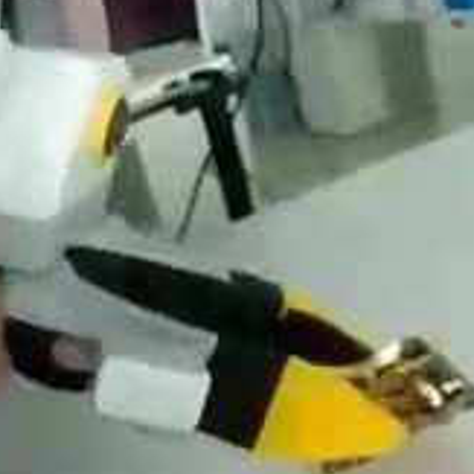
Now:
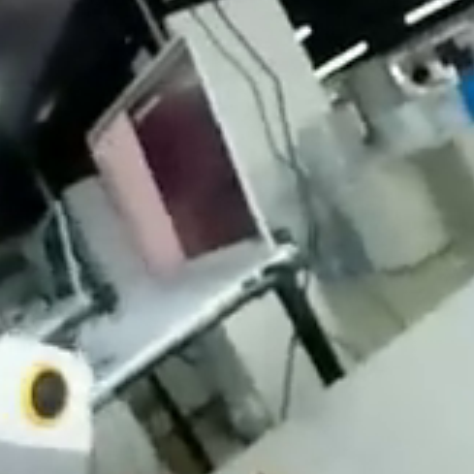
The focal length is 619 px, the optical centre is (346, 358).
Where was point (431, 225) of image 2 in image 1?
[374, 98]
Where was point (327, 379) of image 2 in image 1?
[234, 213]
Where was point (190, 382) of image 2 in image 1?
hidden
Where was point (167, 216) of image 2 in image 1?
[103, 8]
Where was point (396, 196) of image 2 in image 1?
[346, 61]
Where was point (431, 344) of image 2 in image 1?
[363, 198]
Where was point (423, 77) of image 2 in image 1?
out of view
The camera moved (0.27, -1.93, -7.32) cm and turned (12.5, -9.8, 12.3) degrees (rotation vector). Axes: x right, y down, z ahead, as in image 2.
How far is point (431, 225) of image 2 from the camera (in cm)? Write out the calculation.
Match in image 1: (374, 98)
Lens distortion: too large to triangulate
Depth by eye ≈ 357.0 cm
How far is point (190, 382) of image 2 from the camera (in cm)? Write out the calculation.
Match in image 1: hidden, so can't triangulate
Depth by eye ≈ 202.1 cm
